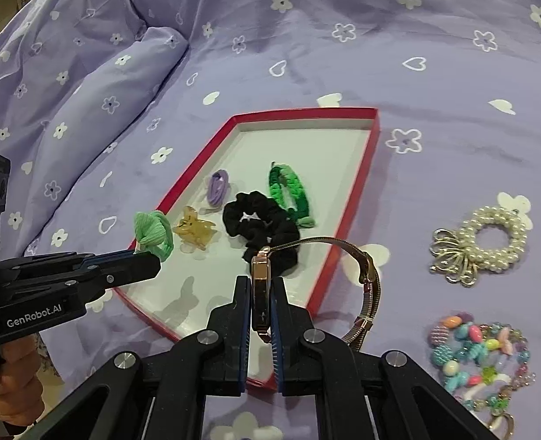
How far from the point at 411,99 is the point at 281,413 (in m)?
0.347

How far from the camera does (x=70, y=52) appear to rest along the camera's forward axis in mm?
520

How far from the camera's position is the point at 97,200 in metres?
0.422

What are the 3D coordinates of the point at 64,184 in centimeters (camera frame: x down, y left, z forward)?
(-7.9, 47.0, 48.3)

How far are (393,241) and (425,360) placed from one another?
9.5 cm

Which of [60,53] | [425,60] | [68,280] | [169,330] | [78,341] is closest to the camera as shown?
[68,280]

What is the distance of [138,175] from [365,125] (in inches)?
14.16

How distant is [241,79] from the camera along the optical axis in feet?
1.533

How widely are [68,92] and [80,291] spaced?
76.5cm

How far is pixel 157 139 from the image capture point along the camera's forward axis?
0.472 meters

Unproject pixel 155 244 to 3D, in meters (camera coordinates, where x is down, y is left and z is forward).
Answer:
(0.017, 0.079, 0.175)

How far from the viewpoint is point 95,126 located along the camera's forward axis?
20.17 inches

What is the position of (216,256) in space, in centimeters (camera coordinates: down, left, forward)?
(3.6, 5.2, 25.6)

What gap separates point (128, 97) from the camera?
0.550 metres

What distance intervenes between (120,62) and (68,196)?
1.212 feet

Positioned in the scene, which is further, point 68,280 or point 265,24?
point 265,24

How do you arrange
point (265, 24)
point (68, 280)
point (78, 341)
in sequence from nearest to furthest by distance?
point (68, 280) < point (78, 341) < point (265, 24)

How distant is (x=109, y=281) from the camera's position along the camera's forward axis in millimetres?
146

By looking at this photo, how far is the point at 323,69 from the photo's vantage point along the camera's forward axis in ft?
1.240

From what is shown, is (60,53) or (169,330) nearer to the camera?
(169,330)

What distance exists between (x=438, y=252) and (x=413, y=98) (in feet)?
0.687

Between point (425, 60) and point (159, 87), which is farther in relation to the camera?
point (159, 87)

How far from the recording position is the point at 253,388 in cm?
15.6
